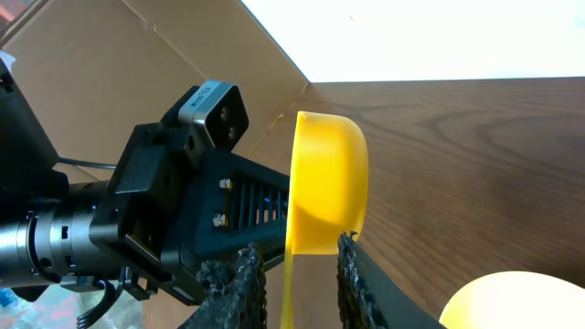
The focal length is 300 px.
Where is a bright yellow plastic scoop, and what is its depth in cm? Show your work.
Pixel: (327, 196)
Endpoints: (287, 219), (362, 225)
Size in the image = √((362 − 287)² + (225 − 219)²) = 75 px
Actual size ≈ 2.9 cm
Depth = focal length × actual size / size in the image = 300 × 2.9 / 75 = 11.6 cm
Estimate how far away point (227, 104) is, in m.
0.20
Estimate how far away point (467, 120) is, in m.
0.45
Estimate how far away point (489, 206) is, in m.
0.35
